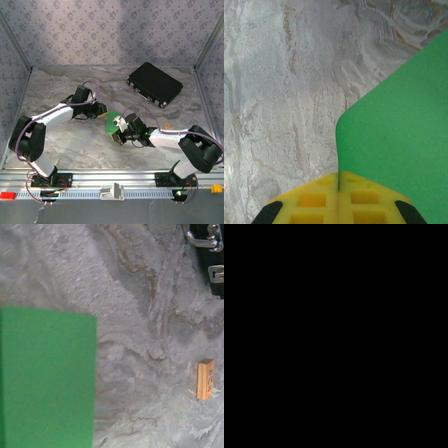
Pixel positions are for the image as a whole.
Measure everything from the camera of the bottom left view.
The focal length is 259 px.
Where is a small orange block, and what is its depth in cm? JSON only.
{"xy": [205, 380], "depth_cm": 39.5}
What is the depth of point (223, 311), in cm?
43.6
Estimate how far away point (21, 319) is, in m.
0.157
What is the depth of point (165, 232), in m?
0.273
